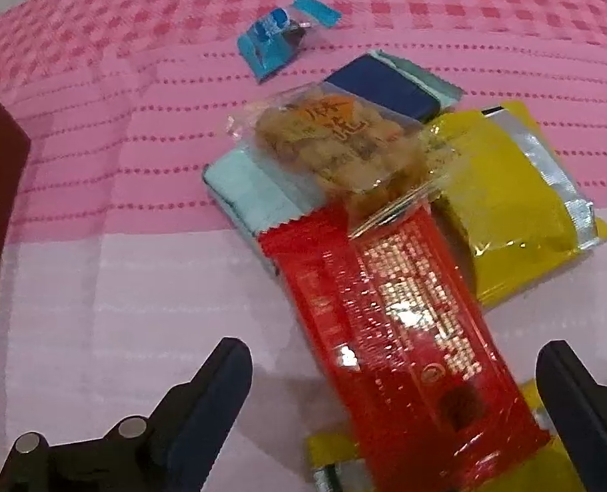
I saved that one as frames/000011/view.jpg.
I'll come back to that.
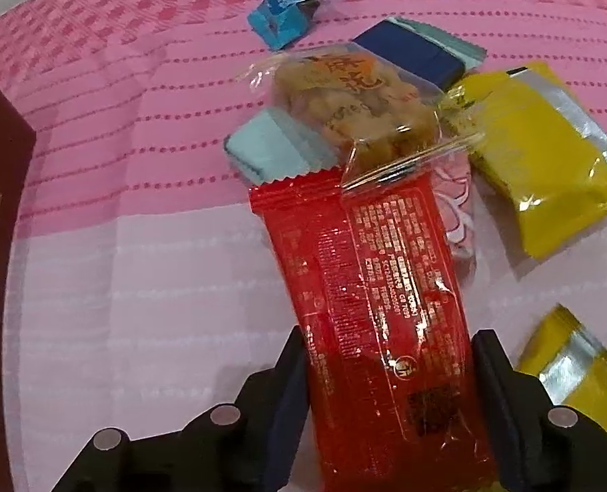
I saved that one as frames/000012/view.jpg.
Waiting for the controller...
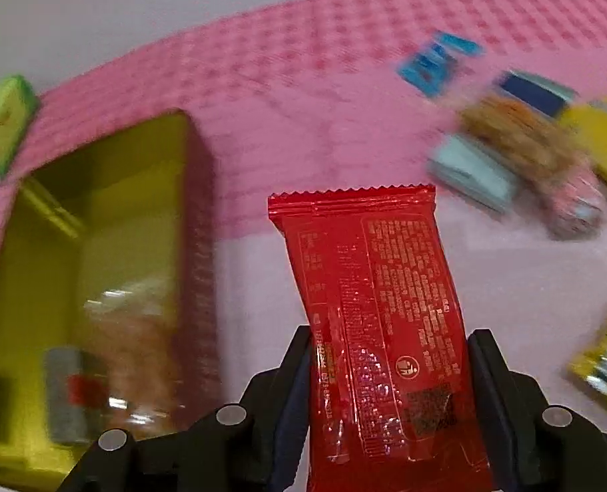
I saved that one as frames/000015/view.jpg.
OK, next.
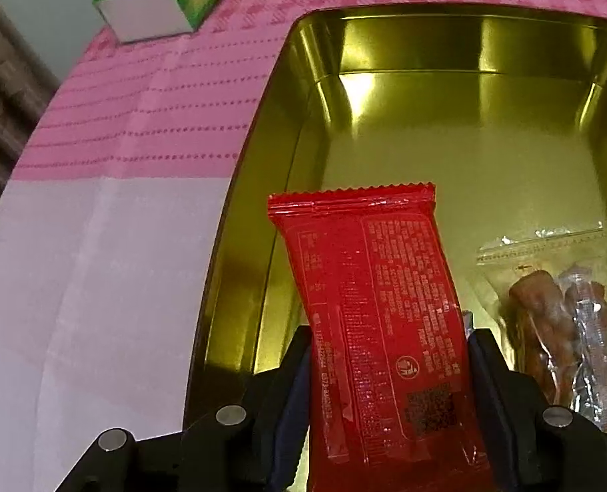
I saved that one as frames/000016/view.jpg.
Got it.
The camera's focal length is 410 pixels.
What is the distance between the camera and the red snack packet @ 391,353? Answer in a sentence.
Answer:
The picture puts the red snack packet @ 391,353 at a depth of 0.116 meters.
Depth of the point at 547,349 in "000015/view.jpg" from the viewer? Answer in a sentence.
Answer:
Looking through the camera, the point at 547,349 in "000015/view.jpg" is about 0.176 meters away.
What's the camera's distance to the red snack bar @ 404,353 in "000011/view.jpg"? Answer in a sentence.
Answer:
The red snack bar @ 404,353 in "000011/view.jpg" sits 0.122 meters from the camera.
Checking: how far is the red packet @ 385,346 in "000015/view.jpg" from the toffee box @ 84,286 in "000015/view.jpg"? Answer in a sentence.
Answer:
The direct distance between the red packet @ 385,346 in "000015/view.jpg" and the toffee box @ 84,286 in "000015/view.jpg" works out to 0.245 meters.
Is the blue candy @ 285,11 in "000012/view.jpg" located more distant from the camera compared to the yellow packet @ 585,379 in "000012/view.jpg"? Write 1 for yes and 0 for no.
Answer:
1
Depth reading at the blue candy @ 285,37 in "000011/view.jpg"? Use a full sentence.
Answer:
The distance between the camera and the blue candy @ 285,37 in "000011/view.jpg" comes out to 0.204 meters.
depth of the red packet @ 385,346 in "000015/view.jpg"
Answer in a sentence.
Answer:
The range from the camera to the red packet @ 385,346 in "000015/view.jpg" is 0.111 meters.
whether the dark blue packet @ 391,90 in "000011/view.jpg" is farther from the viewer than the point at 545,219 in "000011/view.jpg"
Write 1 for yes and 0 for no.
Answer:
1
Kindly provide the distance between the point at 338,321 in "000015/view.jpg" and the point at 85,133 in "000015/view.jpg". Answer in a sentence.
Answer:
The straight-line distance between the point at 338,321 in "000015/view.jpg" and the point at 85,133 in "000015/view.jpg" is 0.375 meters.
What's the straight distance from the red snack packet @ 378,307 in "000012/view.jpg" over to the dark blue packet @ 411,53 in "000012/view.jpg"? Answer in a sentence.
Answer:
The straight-line distance between the red snack packet @ 378,307 in "000012/view.jpg" and the dark blue packet @ 411,53 in "000012/view.jpg" is 0.128 meters.
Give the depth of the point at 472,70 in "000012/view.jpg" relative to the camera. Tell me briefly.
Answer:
The depth of the point at 472,70 in "000012/view.jpg" is 0.184 meters.
